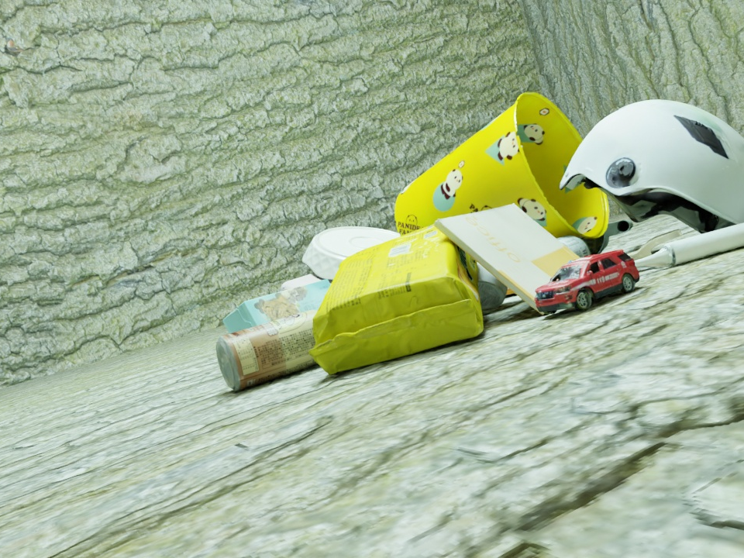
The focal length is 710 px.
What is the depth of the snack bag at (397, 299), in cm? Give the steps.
Endpoints: (313, 319), (477, 275)
True span: about 17.5 cm
Span in pixels = sqrt((477 - 313)^2 + (319 - 275)^2) = 170 px
Depth = focal length * true span / span in pixels = 710 * 17.5 / 170 = 73.1 cm
